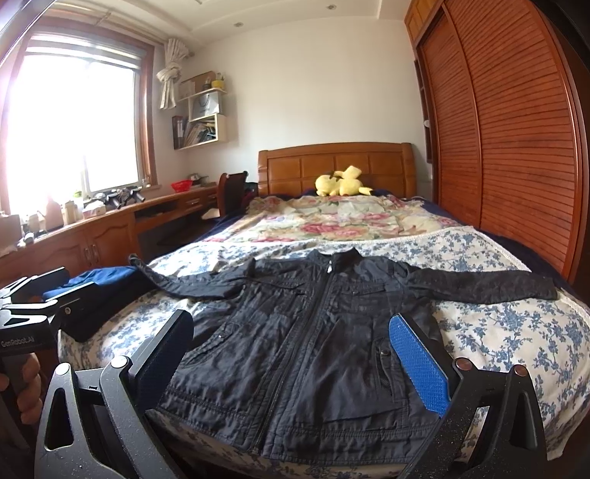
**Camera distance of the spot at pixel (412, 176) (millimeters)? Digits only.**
1889

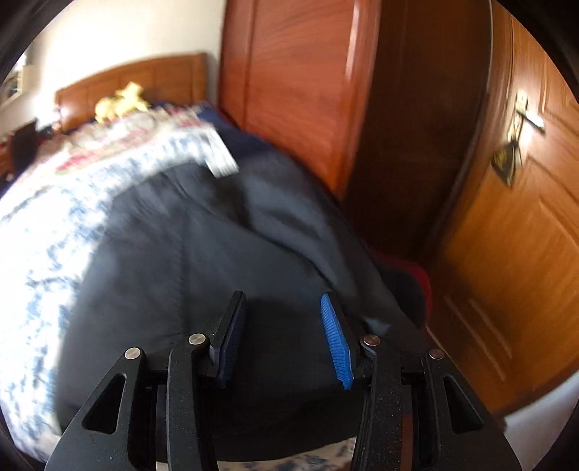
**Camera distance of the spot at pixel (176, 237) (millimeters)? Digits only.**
153

